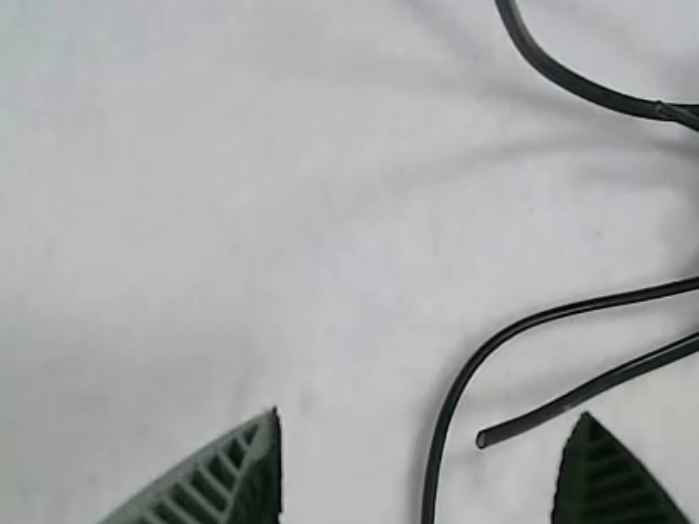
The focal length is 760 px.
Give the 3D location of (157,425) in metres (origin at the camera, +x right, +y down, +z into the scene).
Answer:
(-0.047, 0.040, 0.185)

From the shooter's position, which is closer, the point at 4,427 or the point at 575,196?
the point at 4,427

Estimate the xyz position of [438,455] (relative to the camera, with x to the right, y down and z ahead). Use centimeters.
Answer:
(2.1, 4.7, 18.4)

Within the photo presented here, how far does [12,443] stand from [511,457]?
122 mm

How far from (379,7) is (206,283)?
0.310ft

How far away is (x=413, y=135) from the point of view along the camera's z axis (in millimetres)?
213

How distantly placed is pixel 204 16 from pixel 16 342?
0.103m

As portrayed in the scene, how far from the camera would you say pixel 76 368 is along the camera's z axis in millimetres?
187

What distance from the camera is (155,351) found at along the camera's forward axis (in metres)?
0.190

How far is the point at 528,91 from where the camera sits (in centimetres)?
22.1

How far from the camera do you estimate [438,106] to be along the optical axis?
216mm

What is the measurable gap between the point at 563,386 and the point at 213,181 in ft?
0.345

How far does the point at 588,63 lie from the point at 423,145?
0.185ft

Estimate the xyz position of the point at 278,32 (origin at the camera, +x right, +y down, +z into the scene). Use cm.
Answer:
(-2.0, -6.4, 21.7)

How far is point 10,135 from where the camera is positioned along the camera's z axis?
0.662 ft

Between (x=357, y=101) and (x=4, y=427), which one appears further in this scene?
(x=357, y=101)

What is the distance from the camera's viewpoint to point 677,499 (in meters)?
0.191

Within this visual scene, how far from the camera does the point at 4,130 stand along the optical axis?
0.663 feet

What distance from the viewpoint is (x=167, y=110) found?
208 mm

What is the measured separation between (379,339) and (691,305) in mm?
82

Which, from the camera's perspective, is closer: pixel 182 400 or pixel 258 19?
pixel 182 400
